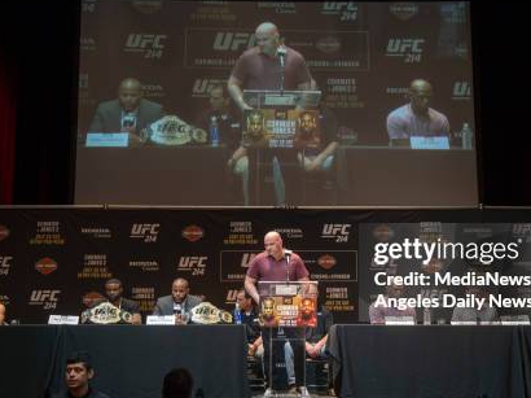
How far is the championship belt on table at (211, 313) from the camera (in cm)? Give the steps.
Opposite edges: (189, 314), (231, 314)
True size ≈ 36.1 cm
Apparent size = 231 − 189 = 42 px
Focal length ≈ 830 px
Depth = focal length × true size ÷ apparent size = 830 × 36.1 ÷ 42 = 713.4 cm
